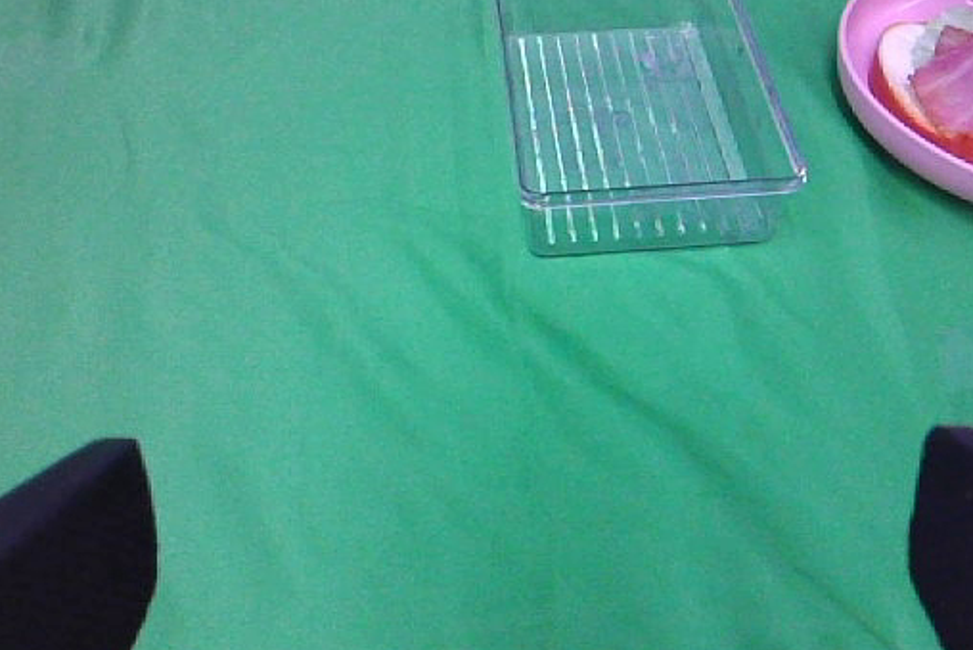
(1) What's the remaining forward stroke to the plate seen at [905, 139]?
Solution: About 36 cm.
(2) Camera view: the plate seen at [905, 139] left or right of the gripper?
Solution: Right, I think.
